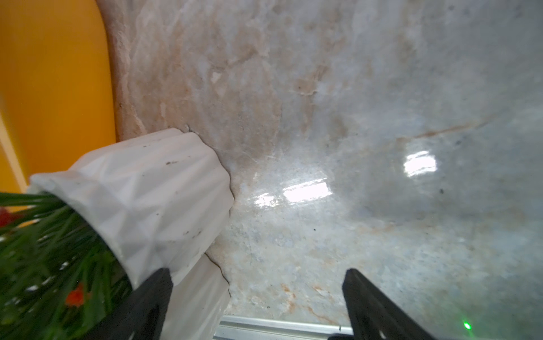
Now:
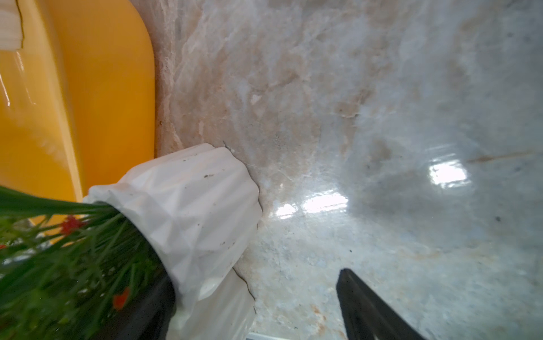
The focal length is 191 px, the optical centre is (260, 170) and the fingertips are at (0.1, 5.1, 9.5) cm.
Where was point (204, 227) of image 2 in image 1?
[164, 217]
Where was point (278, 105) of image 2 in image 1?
[239, 83]
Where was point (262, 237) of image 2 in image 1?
[232, 222]
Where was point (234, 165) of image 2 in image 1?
[202, 152]
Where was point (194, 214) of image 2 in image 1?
[153, 203]
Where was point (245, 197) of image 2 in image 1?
[214, 184]
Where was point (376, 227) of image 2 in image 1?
[337, 205]
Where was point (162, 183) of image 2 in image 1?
[116, 171]
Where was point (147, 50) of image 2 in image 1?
[96, 23]
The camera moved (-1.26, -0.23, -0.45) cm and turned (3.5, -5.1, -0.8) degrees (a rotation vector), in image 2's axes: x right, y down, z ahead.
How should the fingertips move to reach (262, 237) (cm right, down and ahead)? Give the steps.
Match in image 1: (232, 222)
Lens distortion: small
Corrected for the turn = (232, 222) rotated by (-3.5, 5.1, 0.8) degrees = (248, 234)
Parallax in x = 248 - 262 = -14 px
Pixels from centre = 248 - 260 = -12 px
Depth = (focal length · move right - pixels from centre · move ahead) / parallax = (191 · (-1.26) - (-12) · (-0.45)) / (-14) = (-240.66 - 5.4) / (-14) = -246.06 / (-14) = 17.6 cm
Right of the camera ≈ 0.2 cm
Down from the camera ≈ 5.8 cm
From the fingertips = (right, down, depth) - fingertips = (0.2, 5.8, 17.6) - (0.1, 5.1, 9.5) = (0.1, 0.7, 8.1) cm
Between the fingers? no
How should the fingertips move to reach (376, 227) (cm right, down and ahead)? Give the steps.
Match in image 1: (337, 205)
Lens distortion: small, but non-square pixels can throw off triangulation
Estimated depth ≈ 12.6 cm
Right of the camera ≈ 7.8 cm
Down from the camera ≈ 3.5 cm
From the fingertips = (right, down, depth) - fingertips = (7.8, 3.5, 12.6) - (0.1, 5.1, 9.5) = (7.7, -1.6, 3.1) cm
Between the fingers? no
